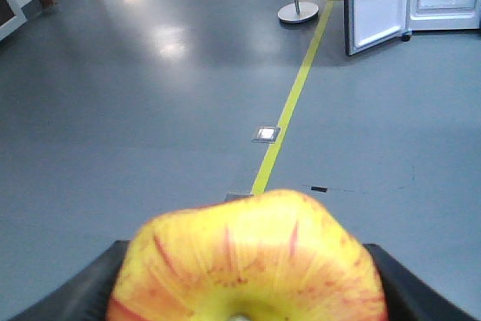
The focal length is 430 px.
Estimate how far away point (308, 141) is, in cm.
192.4
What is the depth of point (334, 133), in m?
1.931
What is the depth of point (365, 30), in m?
2.252
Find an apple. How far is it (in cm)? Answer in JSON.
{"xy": [253, 293], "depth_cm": 9.2}
